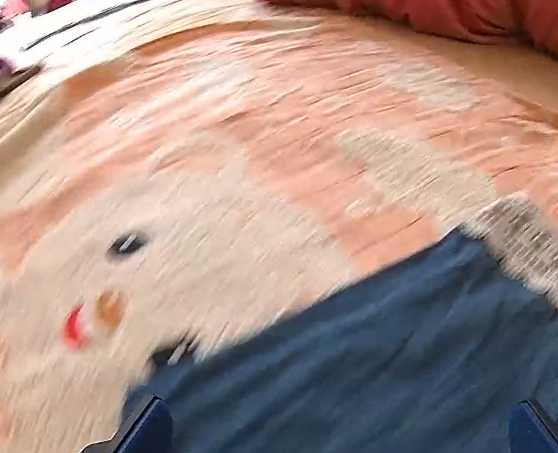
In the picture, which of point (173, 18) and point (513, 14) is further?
point (173, 18)

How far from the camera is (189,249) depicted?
0.301 metres

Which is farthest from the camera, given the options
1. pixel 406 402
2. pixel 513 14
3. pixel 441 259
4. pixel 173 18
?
pixel 173 18

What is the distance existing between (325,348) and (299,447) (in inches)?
2.18

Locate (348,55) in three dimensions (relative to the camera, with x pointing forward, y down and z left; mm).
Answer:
(550, -242, -89)

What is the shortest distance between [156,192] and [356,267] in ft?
0.622

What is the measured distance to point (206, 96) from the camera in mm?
490

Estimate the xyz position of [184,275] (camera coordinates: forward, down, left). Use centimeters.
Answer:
(28.2, 3.2, 6.5)

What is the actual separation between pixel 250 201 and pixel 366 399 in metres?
0.193

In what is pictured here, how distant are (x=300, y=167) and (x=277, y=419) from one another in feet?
0.752

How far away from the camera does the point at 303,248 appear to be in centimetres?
29.0

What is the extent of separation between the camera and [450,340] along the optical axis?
0.666ft

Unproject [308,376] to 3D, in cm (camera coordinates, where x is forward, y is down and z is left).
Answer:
(19.9, 7.4, -1.3)

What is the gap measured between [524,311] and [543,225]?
7.6 cm

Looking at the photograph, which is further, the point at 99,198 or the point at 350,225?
the point at 99,198

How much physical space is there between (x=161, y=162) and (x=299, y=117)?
147 mm

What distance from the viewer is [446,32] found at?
59.8 cm

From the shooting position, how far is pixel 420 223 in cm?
29.7

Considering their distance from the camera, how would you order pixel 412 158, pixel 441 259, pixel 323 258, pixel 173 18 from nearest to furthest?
pixel 441 259 → pixel 323 258 → pixel 412 158 → pixel 173 18

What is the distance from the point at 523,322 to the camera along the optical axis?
0.664 feet

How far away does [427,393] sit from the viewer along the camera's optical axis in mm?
184

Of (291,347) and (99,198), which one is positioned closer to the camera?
(291,347)

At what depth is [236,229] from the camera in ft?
1.024
